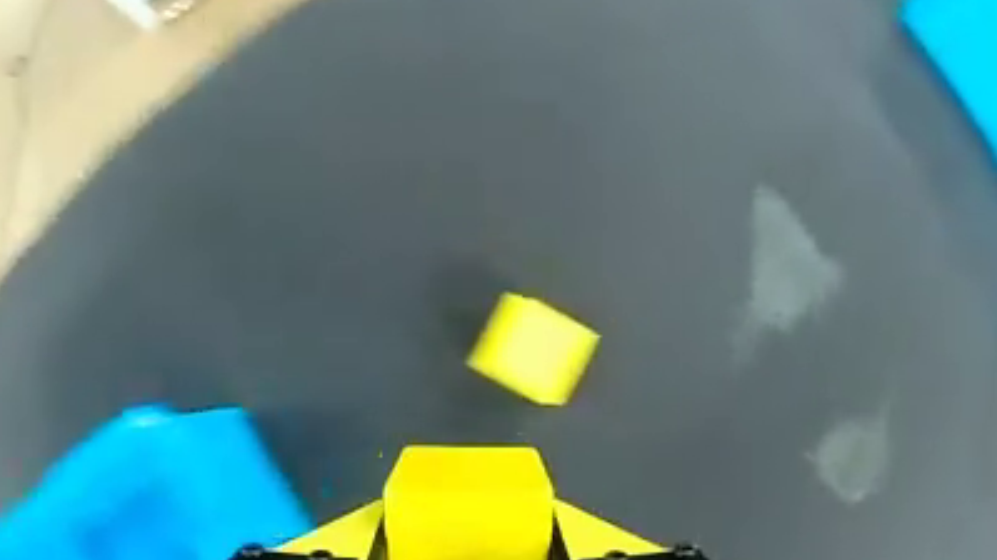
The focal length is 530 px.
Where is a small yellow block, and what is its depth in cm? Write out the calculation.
Position in the image: (533, 348)
Edge pixels: (488, 327), (582, 374)
Apparent size = sqrt((582 - 488)^2 + (374 - 327)^2) = 105 px
Physical size: about 3.8 cm
Distance = focal length * physical size / apparent size = 530 * 3.8 / 105 = 19.2 cm
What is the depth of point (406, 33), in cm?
23.1
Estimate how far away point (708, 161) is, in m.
0.216
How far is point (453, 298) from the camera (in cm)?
22.0
